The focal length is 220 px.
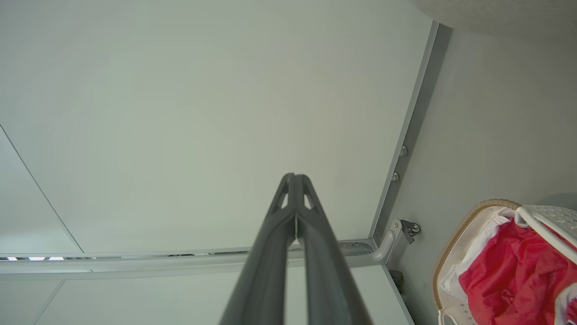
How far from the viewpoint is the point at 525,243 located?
0.318 metres

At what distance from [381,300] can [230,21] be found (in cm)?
91.6

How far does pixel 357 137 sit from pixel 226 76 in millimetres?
423

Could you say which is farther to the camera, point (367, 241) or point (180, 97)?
point (367, 241)

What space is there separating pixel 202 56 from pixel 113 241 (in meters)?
0.749

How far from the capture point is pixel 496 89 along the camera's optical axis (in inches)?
18.25

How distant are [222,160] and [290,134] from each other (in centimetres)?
22.7

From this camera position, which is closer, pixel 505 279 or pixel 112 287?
pixel 505 279

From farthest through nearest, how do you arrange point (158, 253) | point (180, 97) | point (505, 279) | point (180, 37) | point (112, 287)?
point (158, 253) → point (112, 287) → point (180, 97) → point (180, 37) → point (505, 279)

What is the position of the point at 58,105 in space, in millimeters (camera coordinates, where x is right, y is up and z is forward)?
(-596, 149, 547)

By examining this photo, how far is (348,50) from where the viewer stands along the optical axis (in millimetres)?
563

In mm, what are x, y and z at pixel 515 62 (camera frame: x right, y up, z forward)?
(457, 200, 417)

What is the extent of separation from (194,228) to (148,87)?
1.654ft

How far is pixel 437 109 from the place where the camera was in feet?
2.100

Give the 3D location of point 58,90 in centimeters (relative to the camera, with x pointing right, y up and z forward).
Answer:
(-58.1, 18.3, 53.0)

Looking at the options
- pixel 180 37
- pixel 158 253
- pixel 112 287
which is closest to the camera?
pixel 180 37

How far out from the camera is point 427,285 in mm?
690

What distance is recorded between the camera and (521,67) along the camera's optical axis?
1.336 ft

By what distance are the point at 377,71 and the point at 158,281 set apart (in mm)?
944

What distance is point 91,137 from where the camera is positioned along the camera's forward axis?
1.963 ft

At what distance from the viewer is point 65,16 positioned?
45.8 cm

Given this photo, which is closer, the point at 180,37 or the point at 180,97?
the point at 180,37

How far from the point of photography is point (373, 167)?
0.759 m
